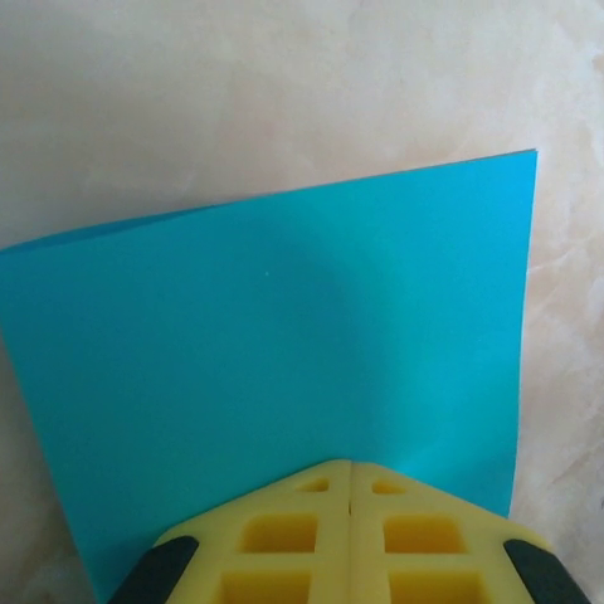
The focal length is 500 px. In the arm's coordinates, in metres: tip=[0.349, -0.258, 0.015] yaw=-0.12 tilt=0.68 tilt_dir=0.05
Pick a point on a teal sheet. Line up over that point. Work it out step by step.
Teal sheet: at (281, 341)
Going straight down, the gripper lands at: (350, 486)
Offset right in the picture ≈ -0.014 m
Offset up in the picture ≈ 0.034 m
Picture right, in the arm's axes = (cos(yaw), sin(yaw)) = (cos(-0.12), sin(-0.12)) = (0.993, -0.120)
Picture up, in the arm's axes = (-sin(yaw), cos(yaw)) = (0.120, 0.993)
Move = offset right · picture right + offset up · picture up = -0.014 · (0.993, -0.120) + 0.034 · (0.120, 0.993) = (-0.010, 0.035) m
New position = tip + move = (0.349, -0.258) + (-0.010, 0.035) = (0.339, -0.223) m
Length of the move = √((-0.010)² + 0.035²) = 0.036 m
Lined up before moving (within 0.02 m)? 0.036 ≥ 0.02, so no
